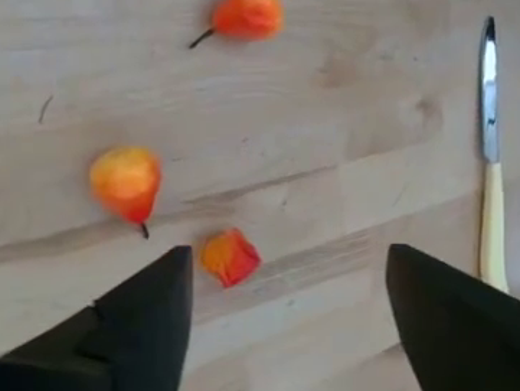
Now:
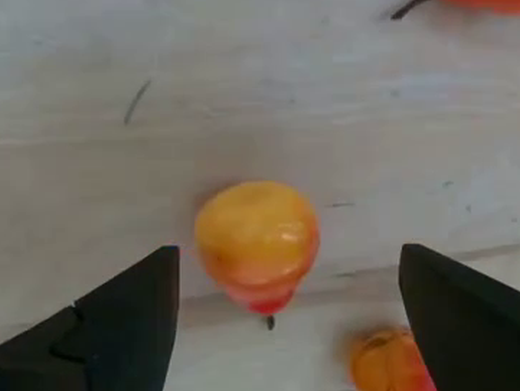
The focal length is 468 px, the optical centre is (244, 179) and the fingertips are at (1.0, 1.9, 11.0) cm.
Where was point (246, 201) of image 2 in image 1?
[115, 156]
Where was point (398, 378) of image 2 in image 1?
[229, 255]
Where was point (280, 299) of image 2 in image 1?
[143, 208]
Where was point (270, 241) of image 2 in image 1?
[130, 173]
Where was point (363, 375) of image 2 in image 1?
[208, 257]
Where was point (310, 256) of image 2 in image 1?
[156, 180]
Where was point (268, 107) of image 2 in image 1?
[124, 105]
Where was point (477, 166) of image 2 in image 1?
[262, 128]
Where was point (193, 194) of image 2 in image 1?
[86, 159]
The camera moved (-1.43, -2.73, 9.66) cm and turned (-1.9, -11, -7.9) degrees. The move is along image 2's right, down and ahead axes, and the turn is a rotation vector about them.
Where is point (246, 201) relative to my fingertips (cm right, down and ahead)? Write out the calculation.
Match in image 1: (115, 156)
Lens distortion: small
Corrected for the turn = (115, 156) rotated by (1.9, 11, 7.9) degrees = (213, 130)
Shift in y = 130 - 201 = -71 px
Pixels from centre = 130 - 179 = -49 px
Depth = (focal length * move down - pixels from centre * move ahead) / shift = (468 * (-2.73) - (-49) * 9.66) / (-71) = (-1277.64 - (-473.34)) / (-71) = -804.3 / (-71) = 11.3 cm
Right of the camera = (x - centre x) * depth / focal length = (246 - 244) * 11.3 / 468 = 0.0 cm
Down from the camera = (y - centre y) * depth / focal length = (201 - 179) * 11.3 / 468 = 0.5 cm
From the fingertips = (right, down, depth) - fingertips = (0.0, 0.5, 11.3) - (1.0, 1.9, 11.0) = (-1.0, -1.4, 0.3) cm
Between the fingers? maybe
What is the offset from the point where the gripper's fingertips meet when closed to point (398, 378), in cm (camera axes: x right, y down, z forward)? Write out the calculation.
Match in image 1: (229, 255)
Lens distortion: small
Corrected for the turn = (229, 255) rotated by (1.9, 11, 7.9) degrees = (310, 243)
Shift in y = 243 - 378 = -135 px
Pixels from centre = 243 - 179 = 64 px
Depth = (focal length * move down - pixels from centre * move ahead) / shift = (468 * (-2.73) - 64 * 9.66) / (-135) = (-1277.64 - 618.24) / (-135) = -1895.88 / (-135) = 14.0 cm
Right of the camera = (x - centre x) * depth / focal length = (398 - 244) * 14.0 / 468 = 4.6 cm
Down from the camera = (y - centre y) * depth / focal length = (378 - 179) * 14.0 / 468 = 6.0 cm
From the fingertips = (right, down, depth) - fingertips = (4.6, 6.0, 14.0) - (1.0, 1.9, 11.0) = (3.6, 4.1, 3.0) cm
Between the fingers? no
